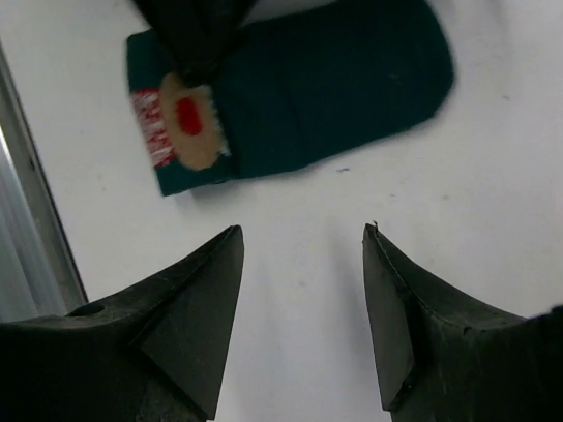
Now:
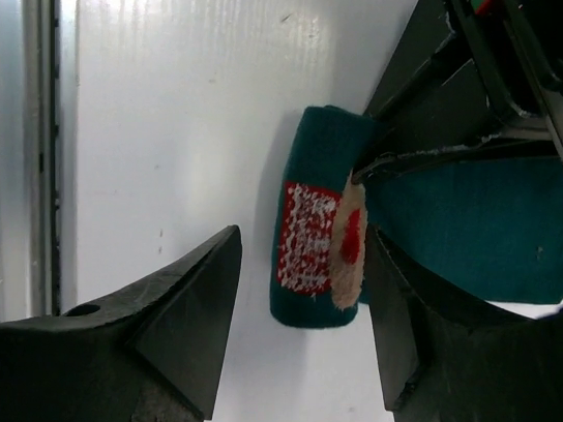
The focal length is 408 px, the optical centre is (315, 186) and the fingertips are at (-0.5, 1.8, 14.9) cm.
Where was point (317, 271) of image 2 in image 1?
[162, 145]
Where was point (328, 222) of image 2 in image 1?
[156, 108]
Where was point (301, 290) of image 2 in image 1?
[159, 162]
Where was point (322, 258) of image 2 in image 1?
[163, 134]
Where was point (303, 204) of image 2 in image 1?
[139, 104]
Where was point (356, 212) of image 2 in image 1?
[186, 99]
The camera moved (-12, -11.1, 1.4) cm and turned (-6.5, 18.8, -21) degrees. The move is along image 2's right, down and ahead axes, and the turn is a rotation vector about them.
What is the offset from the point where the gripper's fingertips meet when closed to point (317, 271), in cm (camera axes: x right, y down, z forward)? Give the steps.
In image 1: (162, 145)
Lens distortion: small
Corrected for the turn = (162, 145) rotated by (6.5, -18.8, 21) degrees = (19, -8)
Shift in x = 19 - 317 = -298 px
Pixels from centre = 19 - 315 = -296 px
Depth = (focal length * move right - pixels from centre * move ahead) / shift = (408 * (-12) - (-296) * 1.4) / (-298) = (-4896 - (-414.4)) / (-298) = -4481.6 / (-298) = 15.0 cm
Right of the camera = (x - centre x) * depth / focal length = (317 - 315) * 15.0 / 408 = 0.1 cm
Down from the camera = (y - centre y) * depth / focal length = (271 - 186) * 15.0 / 408 = 3.1 cm
From the fingertips = (right, down, depth) - fingertips = (0.1, 3.1, 15.0) - (-0.5, 1.8, 14.9) = (0.6, 1.3, 0.1) cm
If I closed now, would that point be between the fingertips? yes
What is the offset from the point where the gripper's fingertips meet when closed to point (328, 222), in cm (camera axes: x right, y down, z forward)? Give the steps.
In image 1: (156, 108)
Lens distortion: small
Corrected for the turn = (156, 108) rotated by (6.5, -18.8, 21) degrees = (26, -56)
Shift in x = 26 - 328 = -302 px
Pixels from centre = 26 - 315 = -289 px
Depth = (focal length * move right - pixels from centre * move ahead) / shift = (408 * (-12) - (-289) * 1.4) / (-302) = (-4896 - (-404.6)) / (-302) = -4491.4 / (-302) = 14.9 cm
Right of the camera = (x - centre x) * depth / focal length = (328 - 315) * 14.9 / 408 = 0.5 cm
Down from the camera = (y - centre y) * depth / focal length = (222 - 186) * 14.9 / 408 = 1.3 cm
From the fingertips = (right, down, depth) - fingertips = (0.5, 1.3, 14.9) - (-0.5, 1.8, 14.9) = (1.0, -0.5, 0.0) cm
If I closed now, would that point be between the fingertips? yes
